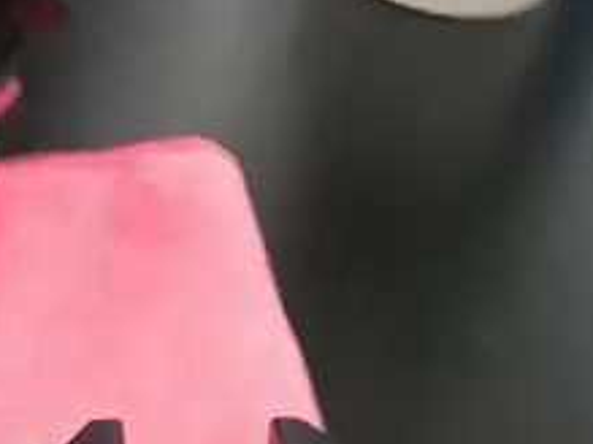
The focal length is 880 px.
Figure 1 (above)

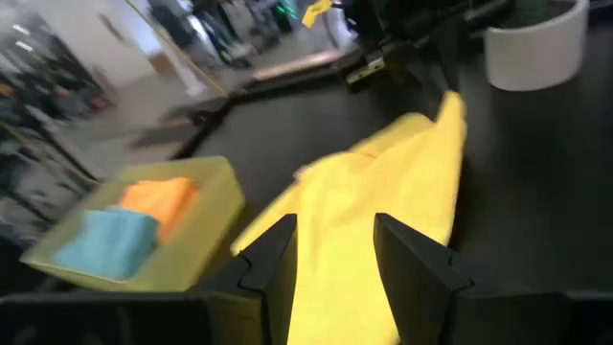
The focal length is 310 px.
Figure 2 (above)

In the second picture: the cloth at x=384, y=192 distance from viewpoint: 0.320 meters.
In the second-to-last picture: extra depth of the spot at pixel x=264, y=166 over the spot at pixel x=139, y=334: 0.105 meters.
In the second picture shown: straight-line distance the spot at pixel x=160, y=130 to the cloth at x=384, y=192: 3.863 meters.
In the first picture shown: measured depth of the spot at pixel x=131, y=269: 0.183 meters.
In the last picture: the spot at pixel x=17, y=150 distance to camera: 2.610 meters.
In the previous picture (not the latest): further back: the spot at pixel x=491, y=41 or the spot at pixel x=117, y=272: The spot at pixel x=491, y=41.
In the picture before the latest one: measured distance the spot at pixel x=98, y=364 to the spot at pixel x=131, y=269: 0.026 meters.
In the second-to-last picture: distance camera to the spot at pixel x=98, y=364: 0.164 meters.
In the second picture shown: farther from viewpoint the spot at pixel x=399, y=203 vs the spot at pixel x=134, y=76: The spot at pixel x=134, y=76.
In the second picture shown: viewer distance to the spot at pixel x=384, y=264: 0.095 meters.
